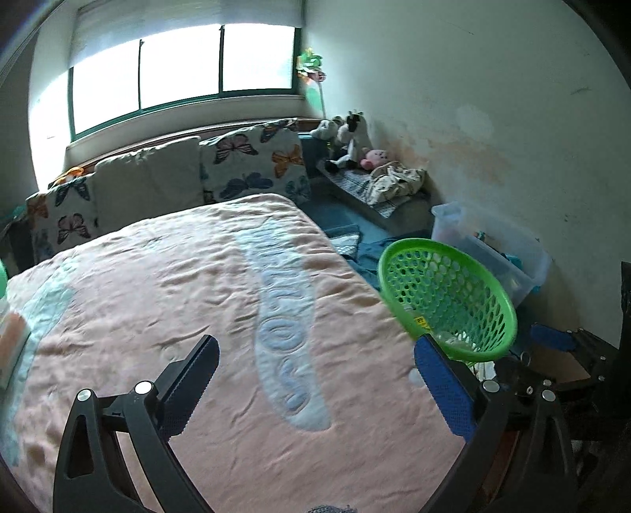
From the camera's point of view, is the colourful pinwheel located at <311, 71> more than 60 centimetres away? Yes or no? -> Yes
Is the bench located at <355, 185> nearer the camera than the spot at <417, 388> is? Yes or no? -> No
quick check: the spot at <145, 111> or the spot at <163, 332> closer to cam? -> The spot at <163, 332> sits closer.
